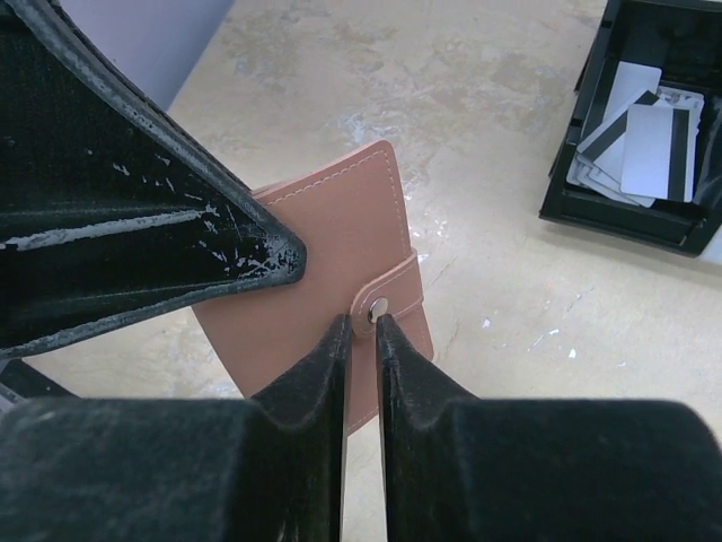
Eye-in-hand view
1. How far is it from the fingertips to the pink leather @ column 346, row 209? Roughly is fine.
0.04 metres
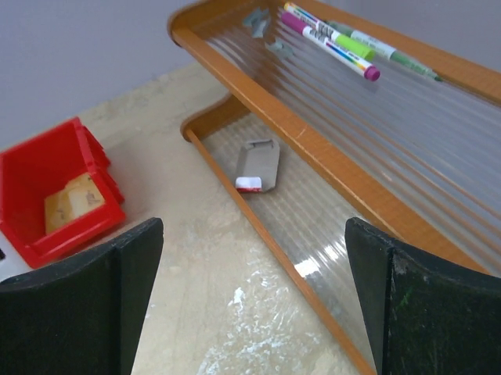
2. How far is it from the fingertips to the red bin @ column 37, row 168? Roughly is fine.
0.44 metres
